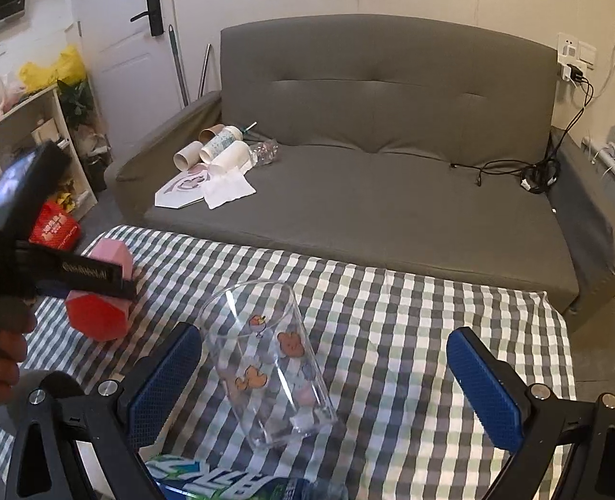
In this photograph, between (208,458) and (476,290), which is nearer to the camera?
(208,458)

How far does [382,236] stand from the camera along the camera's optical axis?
2.018 ft

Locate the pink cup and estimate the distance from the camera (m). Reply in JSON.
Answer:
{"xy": [100, 301], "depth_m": 0.206}

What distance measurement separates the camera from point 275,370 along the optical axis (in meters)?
0.152

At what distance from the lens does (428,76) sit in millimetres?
715

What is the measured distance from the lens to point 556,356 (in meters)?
0.177

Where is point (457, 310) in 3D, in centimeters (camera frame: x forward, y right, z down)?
(22.3, 12.7, 5.2)

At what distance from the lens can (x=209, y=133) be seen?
968mm

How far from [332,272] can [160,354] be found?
8.15 inches

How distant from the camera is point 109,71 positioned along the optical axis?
1.196 m

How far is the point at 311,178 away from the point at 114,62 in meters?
1.448

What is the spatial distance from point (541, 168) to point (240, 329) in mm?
970

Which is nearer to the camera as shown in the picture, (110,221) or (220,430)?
(220,430)

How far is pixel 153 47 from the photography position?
1.037 metres

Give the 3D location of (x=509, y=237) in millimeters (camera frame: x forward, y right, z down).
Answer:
(569, 468, -26)

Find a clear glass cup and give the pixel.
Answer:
[268, 359]

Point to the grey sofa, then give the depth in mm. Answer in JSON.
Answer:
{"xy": [373, 149], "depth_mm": 900}

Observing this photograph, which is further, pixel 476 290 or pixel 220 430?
pixel 476 290

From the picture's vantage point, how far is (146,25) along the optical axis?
95.1cm

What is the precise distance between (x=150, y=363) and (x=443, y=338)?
0.671ft
